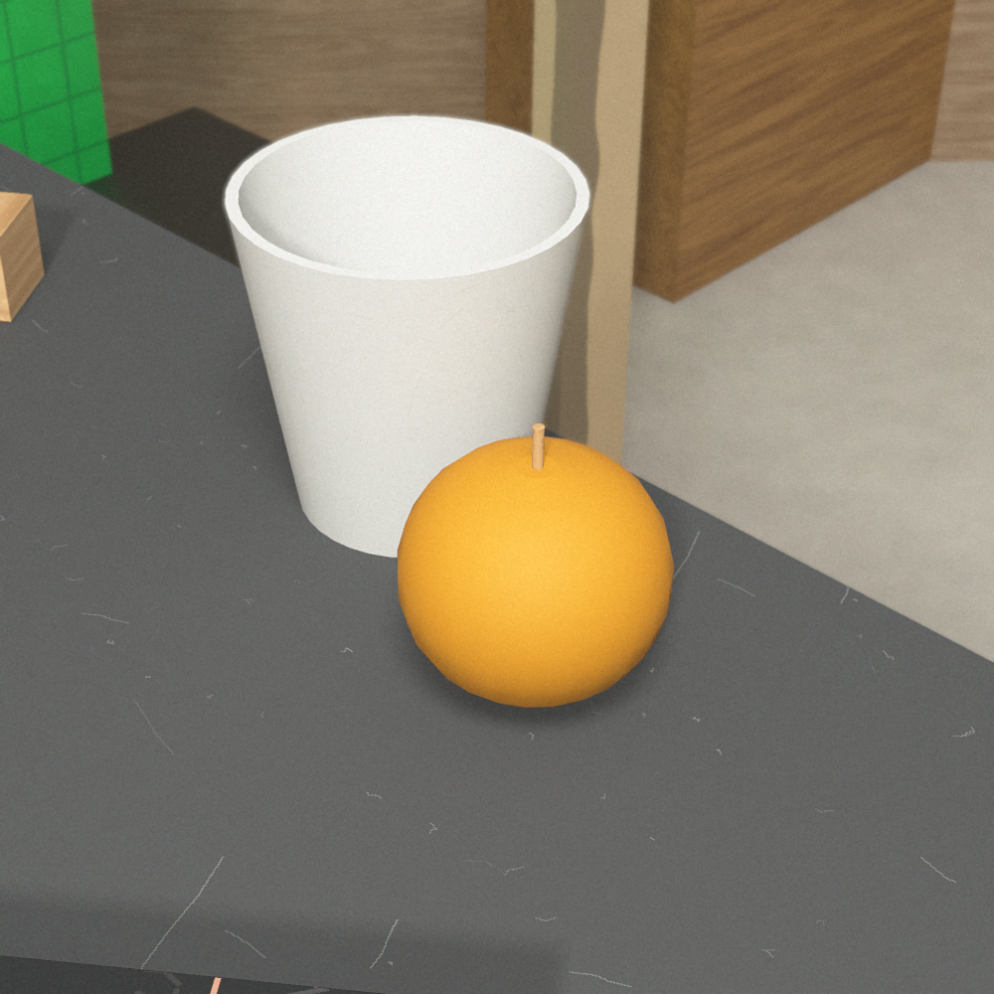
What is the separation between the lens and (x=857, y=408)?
7.102ft

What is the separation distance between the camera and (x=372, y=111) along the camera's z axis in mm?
2585

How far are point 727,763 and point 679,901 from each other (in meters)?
0.042

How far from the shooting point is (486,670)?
392 millimetres

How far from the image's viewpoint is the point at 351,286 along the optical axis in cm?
40.6

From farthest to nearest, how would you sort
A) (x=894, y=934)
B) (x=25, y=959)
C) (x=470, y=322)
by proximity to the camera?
(x=470, y=322) > (x=894, y=934) > (x=25, y=959)

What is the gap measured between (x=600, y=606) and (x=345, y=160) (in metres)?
0.149

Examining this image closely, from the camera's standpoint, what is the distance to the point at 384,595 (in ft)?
1.477

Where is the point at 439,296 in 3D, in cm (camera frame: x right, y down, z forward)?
(-1.2, -4.4, 40.7)

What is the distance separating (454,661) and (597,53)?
4.340ft

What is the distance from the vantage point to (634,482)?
406 mm

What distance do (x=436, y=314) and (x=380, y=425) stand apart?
0.116 ft

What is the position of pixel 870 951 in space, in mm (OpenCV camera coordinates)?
(73, 88, 362)

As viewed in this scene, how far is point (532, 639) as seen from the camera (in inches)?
15.16

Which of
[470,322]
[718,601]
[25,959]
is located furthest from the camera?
[718,601]

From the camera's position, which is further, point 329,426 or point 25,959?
point 329,426

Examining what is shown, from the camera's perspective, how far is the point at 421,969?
35.7 cm

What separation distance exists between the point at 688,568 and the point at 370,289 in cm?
11.2

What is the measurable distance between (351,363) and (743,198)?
2008 millimetres

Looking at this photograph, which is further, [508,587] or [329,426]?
[329,426]

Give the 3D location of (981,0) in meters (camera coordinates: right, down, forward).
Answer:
(0.667, -0.683, 2.563)

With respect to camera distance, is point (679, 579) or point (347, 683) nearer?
point (347, 683)

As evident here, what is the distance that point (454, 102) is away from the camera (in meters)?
2.587
